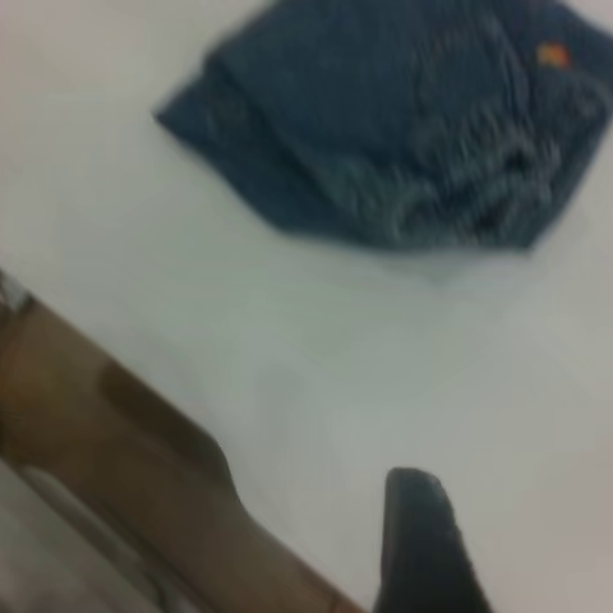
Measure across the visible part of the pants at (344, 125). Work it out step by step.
Real size ≈ 30.6 cm
Endpoints: (162, 125), (607, 125)
Size in pixels = 607 - 162 = 445 px
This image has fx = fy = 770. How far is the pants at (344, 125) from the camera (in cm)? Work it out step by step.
Depth = focal length * real size / size in pixels = 770 * 30.6 / 445 = 52.9 cm
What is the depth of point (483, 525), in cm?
10.3
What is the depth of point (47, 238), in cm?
54.5
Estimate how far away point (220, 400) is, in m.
0.501
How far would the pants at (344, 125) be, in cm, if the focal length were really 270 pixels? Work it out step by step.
Depth = focal length * real size / size in pixels = 270 * 30.6 / 445 = 18.6 cm
